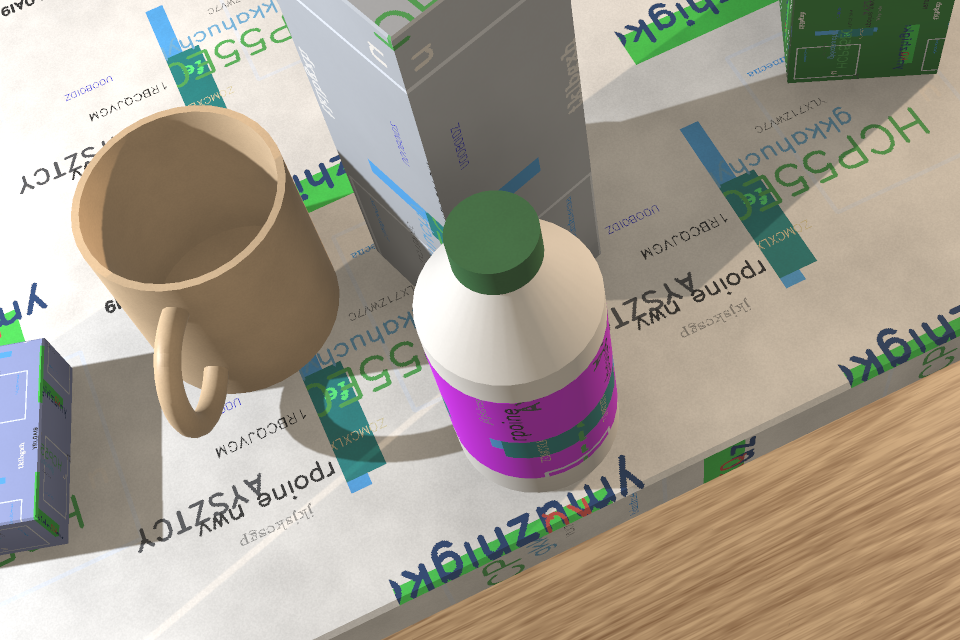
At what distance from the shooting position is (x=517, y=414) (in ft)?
1.49

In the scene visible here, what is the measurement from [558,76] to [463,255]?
0.08m

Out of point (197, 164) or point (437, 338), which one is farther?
point (197, 164)

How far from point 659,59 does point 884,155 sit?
0.356 ft

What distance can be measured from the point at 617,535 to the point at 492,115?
3.462ft

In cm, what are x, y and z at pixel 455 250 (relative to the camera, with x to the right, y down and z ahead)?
(-0.7, -2.1, 41.2)

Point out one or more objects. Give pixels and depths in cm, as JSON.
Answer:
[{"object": "mug", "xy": [191, 225], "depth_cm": 57.8}]

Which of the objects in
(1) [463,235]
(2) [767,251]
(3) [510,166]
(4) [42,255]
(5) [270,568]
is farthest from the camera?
(4) [42,255]

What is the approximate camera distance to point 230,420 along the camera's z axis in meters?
0.55

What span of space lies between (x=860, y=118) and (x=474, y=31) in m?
0.24

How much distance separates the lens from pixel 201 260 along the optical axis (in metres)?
0.59

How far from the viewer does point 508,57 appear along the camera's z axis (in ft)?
1.39

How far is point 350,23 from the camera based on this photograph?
0.40 metres

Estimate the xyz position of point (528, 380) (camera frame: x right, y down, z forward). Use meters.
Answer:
(0.015, 0.019, 0.434)

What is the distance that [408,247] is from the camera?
529 mm

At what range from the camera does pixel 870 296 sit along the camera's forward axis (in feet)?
1.76

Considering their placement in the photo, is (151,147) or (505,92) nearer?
(505,92)

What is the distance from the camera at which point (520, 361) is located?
0.43m
